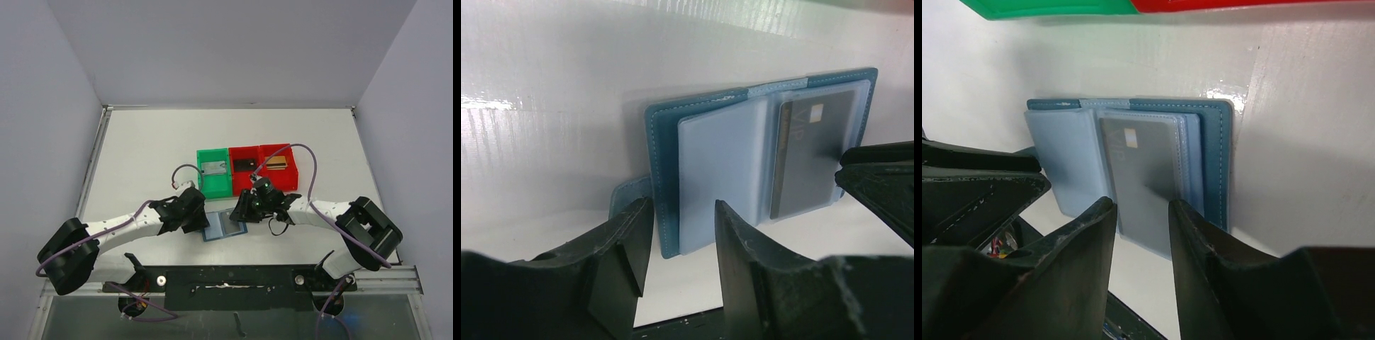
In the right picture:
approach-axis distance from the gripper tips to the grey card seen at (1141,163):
20mm
